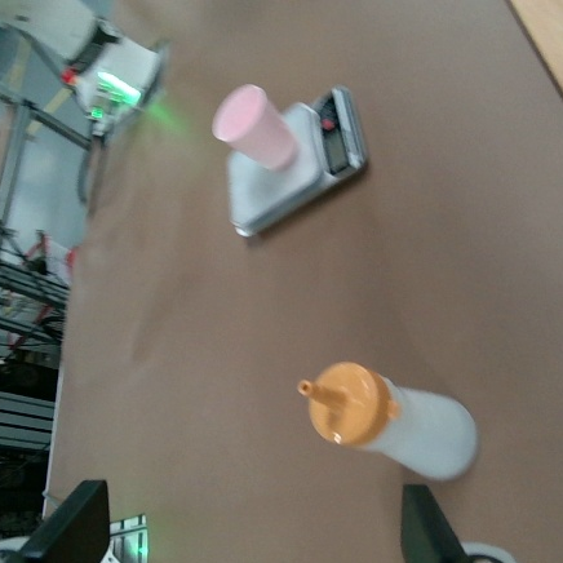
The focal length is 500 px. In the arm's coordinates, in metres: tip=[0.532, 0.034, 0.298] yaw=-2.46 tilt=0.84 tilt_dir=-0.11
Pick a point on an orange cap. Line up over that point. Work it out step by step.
Orange cap: at (354, 407)
Spot straight below the gripper: (523, 518)
Gap right in the picture ~ -0.047 m
Gap up in the picture ~ 0.064 m
Picture right, in the arm's axes = (cos(yaw), sin(yaw)) = (cos(-2.46), sin(-2.46)) = (-0.777, -0.630)
Picture up, in the arm's axes = (-sin(yaw), cos(yaw)) = (0.630, -0.777)
Move = gap right * picture right + gap up * picture up = -0.047 * (-0.777, -0.630) + 0.064 * (0.630, -0.777) = (0.077, -0.020) m
Target = tip + move = (0.532, 0.034) + (0.077, -0.020) = (0.609, 0.014) m
Length of the move = sqrt(0.077**2 + (-0.020)**2) = 0.080 m
Lined up to begin with (within 0.02 m)? 0.080 >= 0.02, so no
